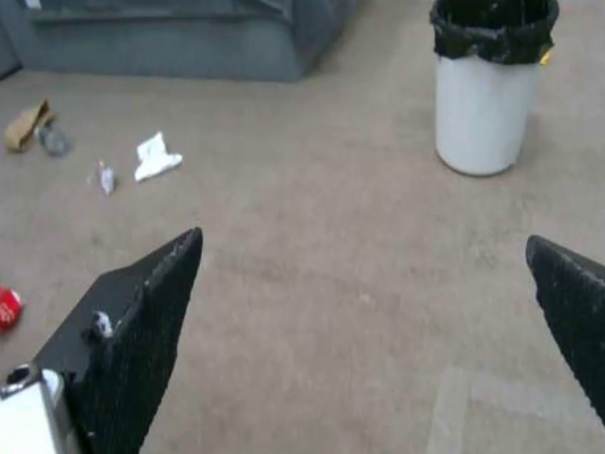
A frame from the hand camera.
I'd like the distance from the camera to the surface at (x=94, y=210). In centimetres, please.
101.6 cm

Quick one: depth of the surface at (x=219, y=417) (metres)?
0.596 m

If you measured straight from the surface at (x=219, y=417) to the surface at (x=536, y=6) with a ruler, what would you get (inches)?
34.8 in

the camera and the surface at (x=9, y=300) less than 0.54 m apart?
no

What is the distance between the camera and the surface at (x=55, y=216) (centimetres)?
102.4 cm

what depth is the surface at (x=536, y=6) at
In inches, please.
32.2 in

